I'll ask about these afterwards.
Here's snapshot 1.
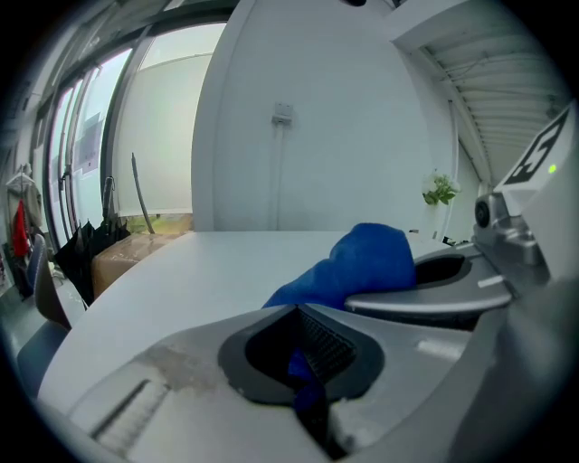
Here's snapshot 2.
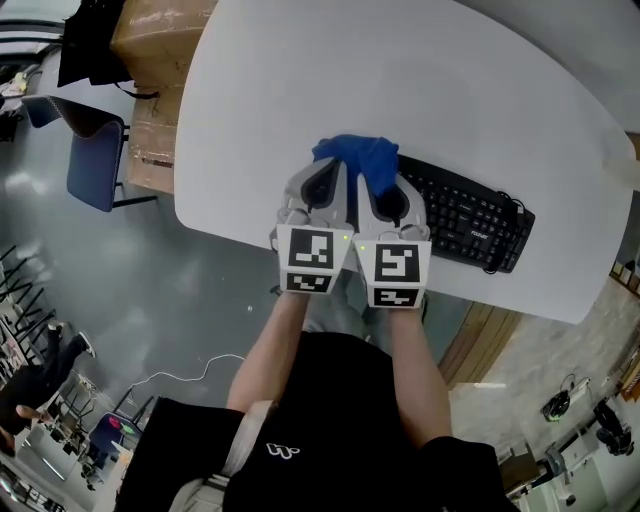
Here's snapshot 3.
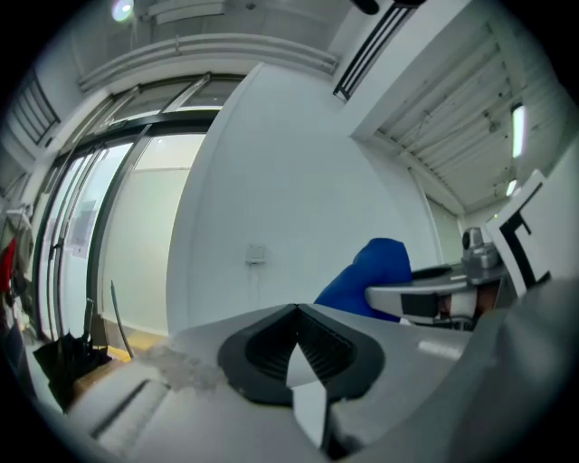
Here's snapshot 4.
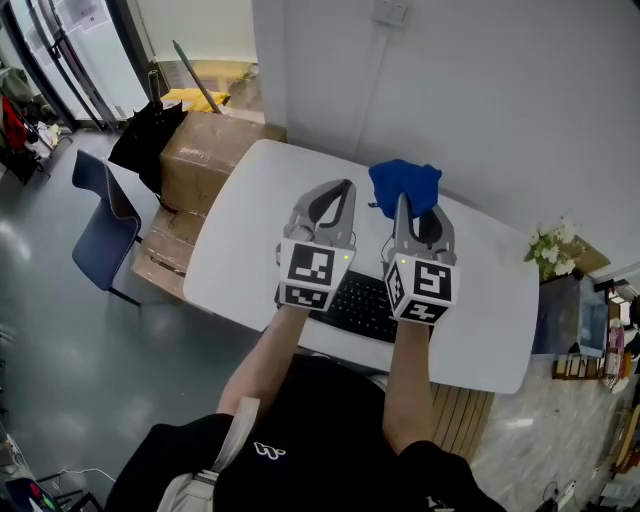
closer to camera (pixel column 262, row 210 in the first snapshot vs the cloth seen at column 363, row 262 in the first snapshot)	The cloth seen at column 363, row 262 in the first snapshot
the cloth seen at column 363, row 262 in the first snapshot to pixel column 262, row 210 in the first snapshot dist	556mm
